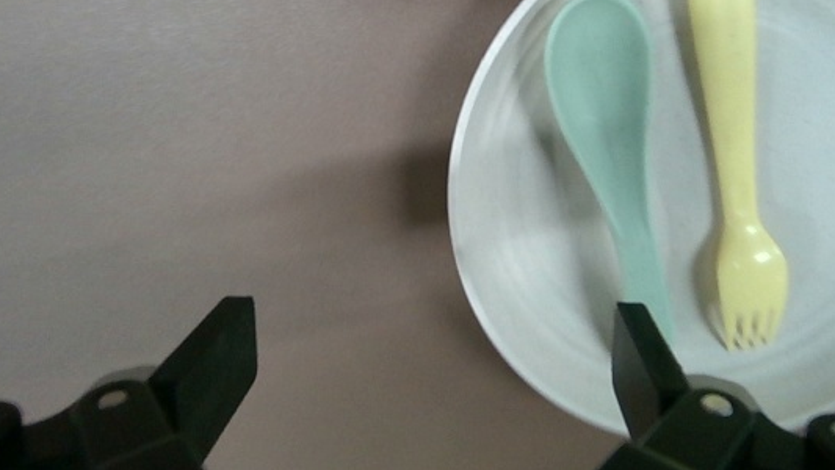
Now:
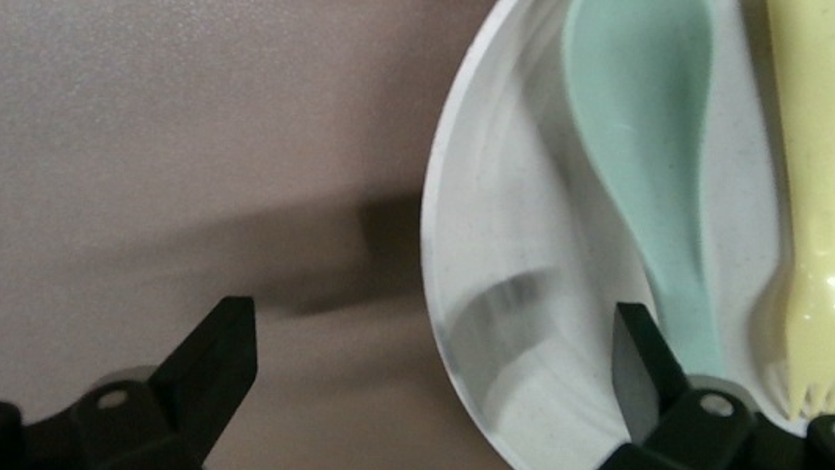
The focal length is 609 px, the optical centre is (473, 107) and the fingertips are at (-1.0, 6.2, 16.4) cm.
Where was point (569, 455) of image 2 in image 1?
[553, 364]
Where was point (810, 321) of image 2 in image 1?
[738, 269]
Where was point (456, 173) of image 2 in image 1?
[472, 150]
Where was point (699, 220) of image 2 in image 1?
[647, 187]
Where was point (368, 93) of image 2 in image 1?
[409, 93]
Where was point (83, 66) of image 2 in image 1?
[210, 75]
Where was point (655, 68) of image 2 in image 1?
[613, 77]
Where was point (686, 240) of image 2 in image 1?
[637, 201]
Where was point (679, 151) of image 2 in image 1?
[630, 136]
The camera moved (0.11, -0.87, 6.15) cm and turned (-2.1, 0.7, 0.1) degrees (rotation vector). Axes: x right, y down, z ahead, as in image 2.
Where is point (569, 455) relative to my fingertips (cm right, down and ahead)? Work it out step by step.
Match in image 1: (553, 364)
Lens distortion: small
Corrected for the turn = (553, 364) rotated by (2.1, -0.7, -0.1) degrees = (545, 338)
Parallax in y = 338 - 455 = -117 px
Pixels from centre = 338 - 107 = 231 px
Depth = (focal length * move down - pixels from centre * move ahead) / parallax = (609 * (-0.87) - 231 * 6.15) / (-117) = (-529.83 - 1420.65) / (-117) = -1950.48 / (-117) = 16.7 cm
Right of the camera = (x - centre x) * depth / focal length = (569 - 473) * 16.7 / 609 = 2.6 cm
Down from the camera = (y - centre y) * depth / focal length = (455 - 107) * 16.7 / 609 = 9.5 cm
From the fingertips = (right, down, depth) - fingertips = (2.6, 9.5, 16.7) - (-1.0, 6.2, 16.4) = (3.6, 3.3, 0.3) cm
Would closing now pinch that exact spot? no
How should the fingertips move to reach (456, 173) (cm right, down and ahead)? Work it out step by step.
Match in image 1: (472, 150)
Lens distortion: small
Corrected for the turn = (472, 150) rotated by (2.1, -0.7, -0.1) degrees = (465, 128)
Parallax in y = 128 - 173 = -45 px
Pixels from centre = 128 - 107 = 21 px
Depth = (focal length * move down - pixels from centre * move ahead) / parallax = (609 * (-0.87) - 21 * 6.15) / (-45) = (-529.83 - 129.15) / (-45) = -658.98 / (-45) = 14.6 cm
Right of the camera = (x - centre x) * depth / focal length = (456 - 473) * 14.6 / 609 = -0.4 cm
Down from the camera = (y - centre y) * depth / focal length = (173 - 107) * 14.6 / 609 = 1.6 cm
From the fingertips = (right, down, depth) - fingertips = (-0.4, 1.6, 14.6) - (-1.0, 6.2, 16.4) = (0.6, -4.6, -1.8) cm
Would closing now pinch that exact spot? no
